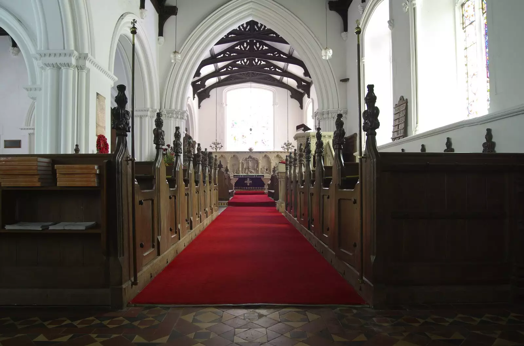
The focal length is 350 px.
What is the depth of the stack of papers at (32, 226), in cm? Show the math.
Opposite edges: (5, 225), (53, 224)
Real size: about 28.8 cm
Apparent size = sqrt((53 - 5)^2 + (225 - 224)^2) = 48 px
Depth = focal length * real size / apparent size = 350 * 28.8 / 48 = 210.0 cm
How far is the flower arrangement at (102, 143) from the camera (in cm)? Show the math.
Opposite edges: (102, 134), (102, 153)
Real size: about 34.4 cm
Apparent size = 153 - 134 = 19 px
Depth = focal length * real size / apparent size = 350 * 34.4 / 19 = 633.7 cm
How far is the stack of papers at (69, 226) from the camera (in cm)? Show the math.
Opposite edges: (49, 226), (94, 225)
Real size: about 28.0 cm
Apparent size = sqrt((94 - 49)^2 + (226 - 225)^2) = 45 px
Depth = focal length * real size / apparent size = 350 * 28.0 / 45 = 217.8 cm
